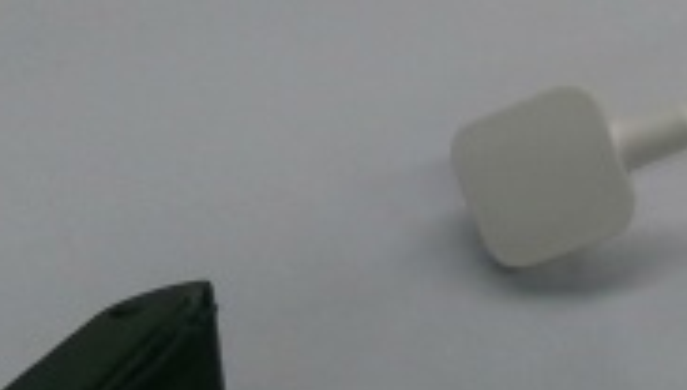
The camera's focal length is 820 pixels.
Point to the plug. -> (542, 174)
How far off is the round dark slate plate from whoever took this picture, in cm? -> No round dark slate plate visible
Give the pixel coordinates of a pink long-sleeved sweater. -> No pink long-sleeved sweater in this image
